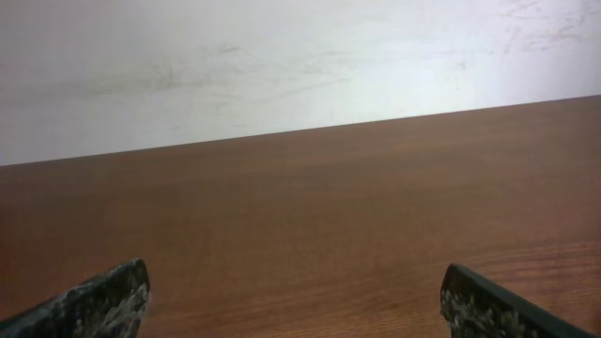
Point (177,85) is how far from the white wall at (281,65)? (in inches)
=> 7.7 inches
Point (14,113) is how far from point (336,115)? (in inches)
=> 23.7 inches
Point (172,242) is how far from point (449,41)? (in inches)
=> 23.3 inches
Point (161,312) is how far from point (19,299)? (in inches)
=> 6.3 inches
